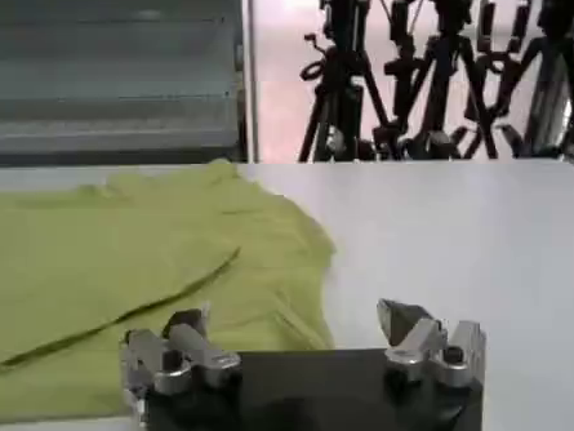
Point [217, 0] is how far from the camera?
(A) 446.5 centimeters
(B) 116.1 centimeters
(C) 227.7 centimeters
(D) 875.5 centimeters
B
I'd like the distance from the camera to point [534, 316].
(A) 26.6 centimeters
(B) 12.5 centimeters
A
Is point [253, 14] nearer the camera than point [510, 345] is?
(A) Yes
(B) No
B
With point [36, 381] as zero, what's the depth of point [31, 270]?
(A) 20.0 centimeters
(B) 9.8 centimeters
B
